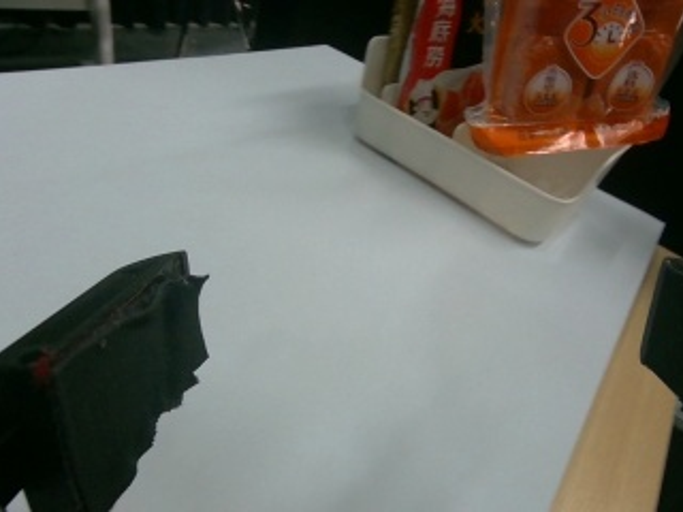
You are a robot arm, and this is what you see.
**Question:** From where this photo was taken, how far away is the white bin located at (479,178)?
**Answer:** 38 cm

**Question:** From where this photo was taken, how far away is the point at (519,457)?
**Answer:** 23 cm

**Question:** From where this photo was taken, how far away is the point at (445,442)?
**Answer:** 22 cm

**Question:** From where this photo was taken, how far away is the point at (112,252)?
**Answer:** 27 cm

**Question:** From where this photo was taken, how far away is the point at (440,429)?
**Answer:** 23 cm

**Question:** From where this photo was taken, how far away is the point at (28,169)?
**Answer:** 31 cm

